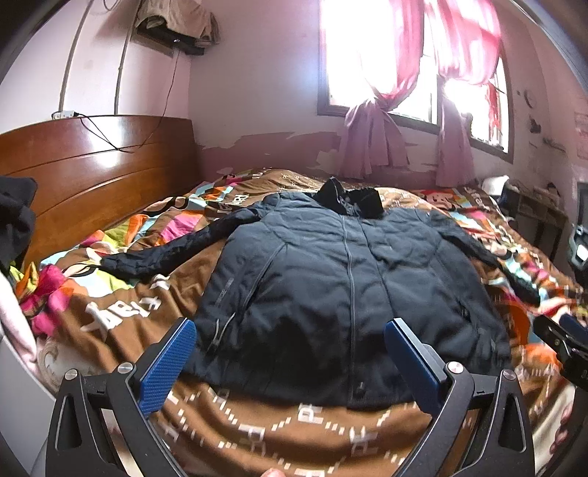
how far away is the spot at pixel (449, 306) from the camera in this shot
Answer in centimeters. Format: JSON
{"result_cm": 28.3}
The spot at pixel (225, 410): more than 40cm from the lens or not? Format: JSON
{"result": false}
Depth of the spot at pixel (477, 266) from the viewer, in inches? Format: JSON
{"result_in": 15.8}
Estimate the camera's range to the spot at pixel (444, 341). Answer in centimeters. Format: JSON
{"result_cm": 22.9}
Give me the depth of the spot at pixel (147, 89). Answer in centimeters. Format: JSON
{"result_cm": 84.0}
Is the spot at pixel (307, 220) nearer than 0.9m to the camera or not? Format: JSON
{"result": true}
